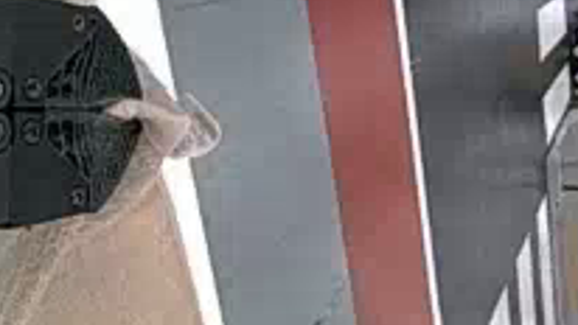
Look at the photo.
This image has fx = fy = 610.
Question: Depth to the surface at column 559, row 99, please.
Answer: 23.4 ft

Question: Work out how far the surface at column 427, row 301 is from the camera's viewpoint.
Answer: 11.0 ft

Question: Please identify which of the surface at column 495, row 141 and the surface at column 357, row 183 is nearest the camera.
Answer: the surface at column 357, row 183

